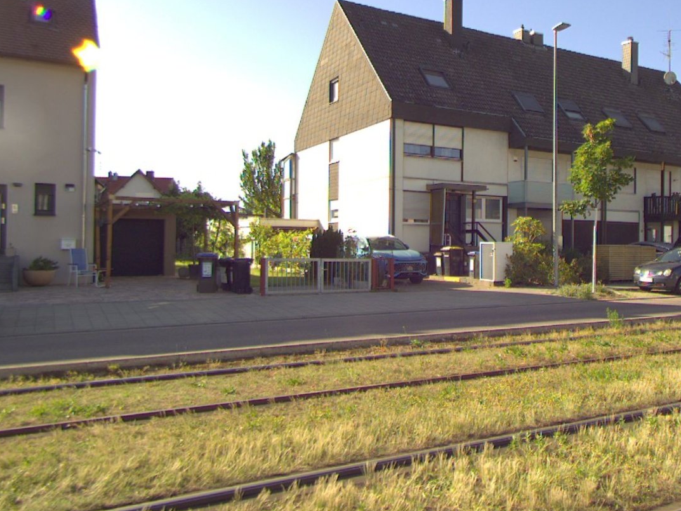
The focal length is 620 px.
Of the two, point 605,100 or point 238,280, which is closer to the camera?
point 238,280

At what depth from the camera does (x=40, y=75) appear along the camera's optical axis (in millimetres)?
19918

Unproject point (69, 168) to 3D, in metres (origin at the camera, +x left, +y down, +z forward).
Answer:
(8.28, -2.60, 20.35)

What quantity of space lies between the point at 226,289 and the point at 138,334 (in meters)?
7.00

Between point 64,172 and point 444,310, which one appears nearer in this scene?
point 444,310

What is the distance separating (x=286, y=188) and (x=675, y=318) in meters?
25.9

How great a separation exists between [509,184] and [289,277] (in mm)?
11691

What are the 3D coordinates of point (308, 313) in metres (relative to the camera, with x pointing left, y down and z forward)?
(0.61, 1.16, 13.12)

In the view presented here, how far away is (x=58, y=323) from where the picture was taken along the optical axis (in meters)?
11.7

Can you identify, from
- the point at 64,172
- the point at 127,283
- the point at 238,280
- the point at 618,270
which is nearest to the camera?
the point at 238,280

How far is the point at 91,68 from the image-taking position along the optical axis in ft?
67.4

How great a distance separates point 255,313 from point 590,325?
6526mm

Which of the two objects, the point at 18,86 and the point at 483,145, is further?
the point at 483,145

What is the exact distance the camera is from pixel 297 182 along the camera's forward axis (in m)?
34.4

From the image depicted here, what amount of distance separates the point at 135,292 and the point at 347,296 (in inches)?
206

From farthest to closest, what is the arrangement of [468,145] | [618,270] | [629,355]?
1. [468,145]
2. [618,270]
3. [629,355]

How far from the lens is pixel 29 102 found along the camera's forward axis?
19.8m

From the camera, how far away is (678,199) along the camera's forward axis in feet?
100

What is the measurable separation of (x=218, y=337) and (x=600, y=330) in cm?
592

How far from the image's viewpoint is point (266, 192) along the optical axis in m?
39.7

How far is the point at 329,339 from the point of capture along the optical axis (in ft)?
28.7

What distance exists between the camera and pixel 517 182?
2659 centimetres

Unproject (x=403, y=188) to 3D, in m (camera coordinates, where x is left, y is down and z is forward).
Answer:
(-2.63, -2.62, 25.46)
